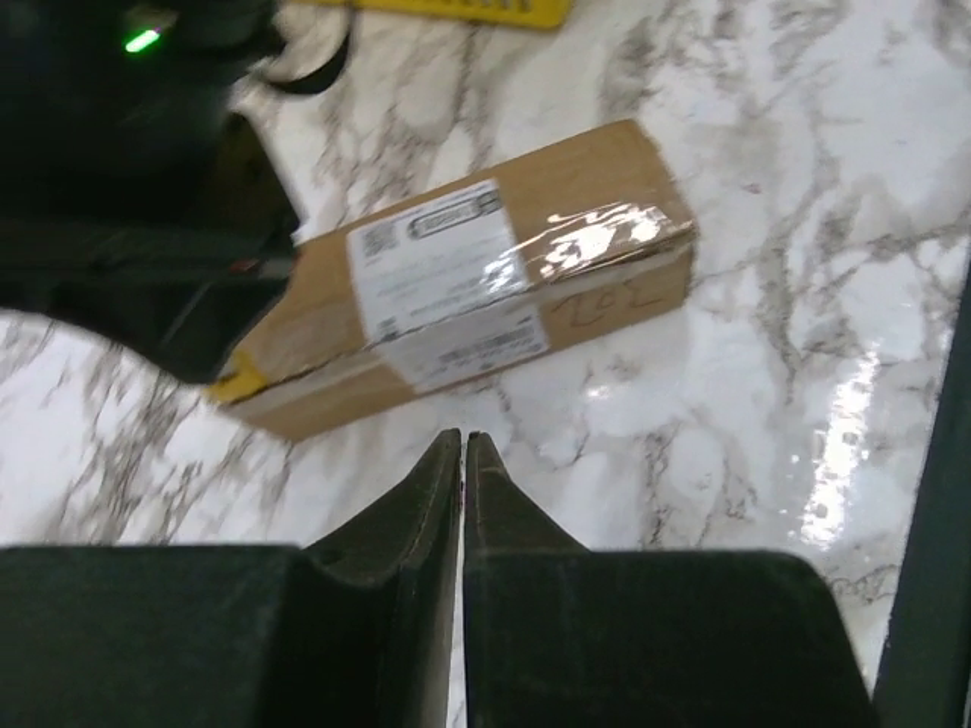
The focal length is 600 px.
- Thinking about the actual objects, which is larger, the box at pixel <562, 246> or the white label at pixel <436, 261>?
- the box
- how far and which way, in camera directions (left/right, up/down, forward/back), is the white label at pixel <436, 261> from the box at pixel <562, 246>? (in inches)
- left 2.2 inches, then down 0.2 inches, then forward 0.4 inches
